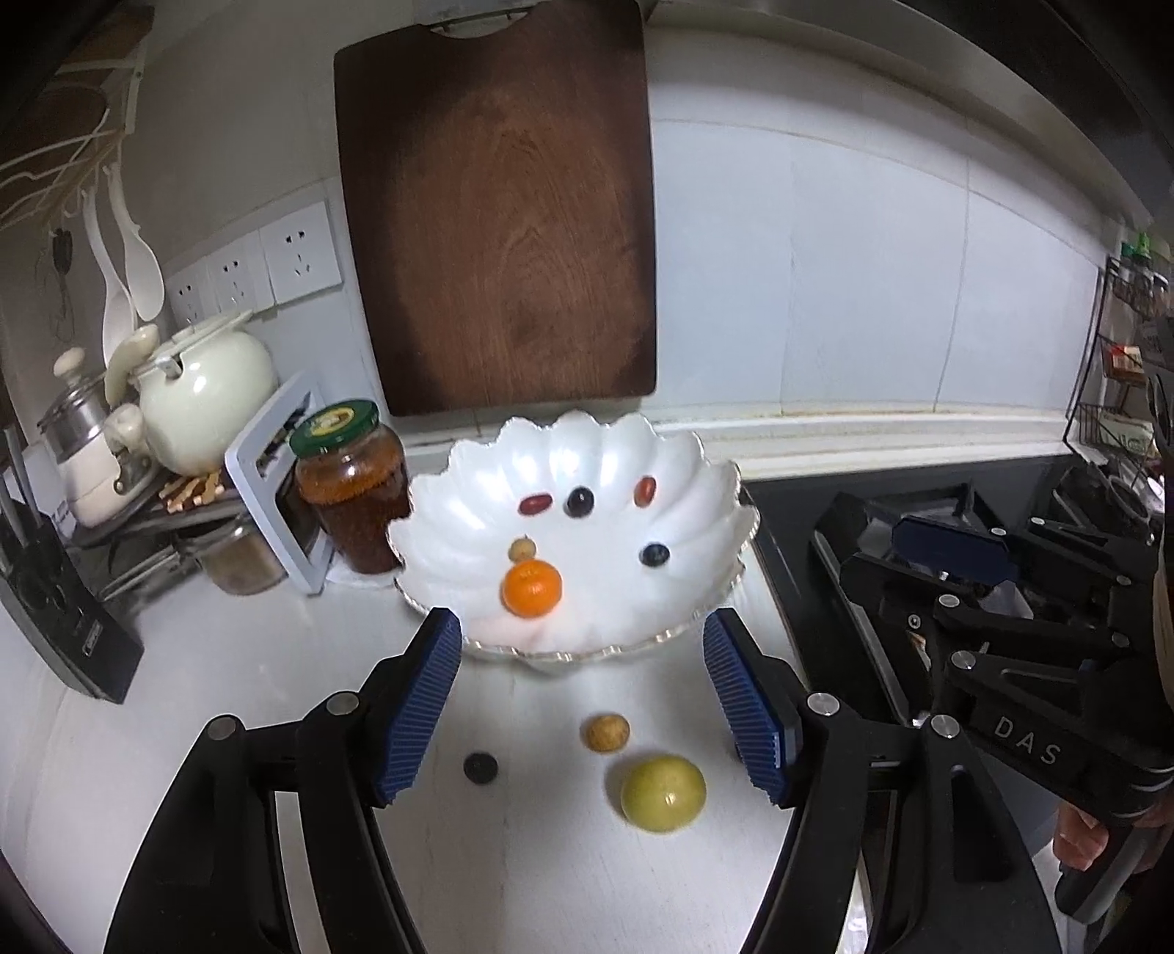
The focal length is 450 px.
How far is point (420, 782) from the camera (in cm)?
23.9
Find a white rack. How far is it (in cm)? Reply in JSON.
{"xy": [272, 478], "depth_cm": 31.4}
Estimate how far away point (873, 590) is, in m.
0.129
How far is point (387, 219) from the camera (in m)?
0.309
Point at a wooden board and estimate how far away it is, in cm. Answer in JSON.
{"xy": [507, 221], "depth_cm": 32.1}
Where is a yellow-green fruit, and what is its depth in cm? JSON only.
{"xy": [662, 793], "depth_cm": 19.5}
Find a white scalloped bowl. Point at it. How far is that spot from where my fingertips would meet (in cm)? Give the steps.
Where the fingertips would meet: at (580, 615), depth ≈ 13.1 cm
White scalloped bowl: at (456, 514), depth ≈ 40.1 cm
Ahead = object depth - fingertip depth = 40.1 - 13.1 = 27.0 cm
Right of the fingertips ≈ -11.4 cm
Down from the fingertips ≈ -2.0 cm
Distance = sqrt(ahead^2 + right^2 + down^2) = sqrt(27.0^2 + (-11.4)^2 + (-2.0)^2) = 29.4 cm
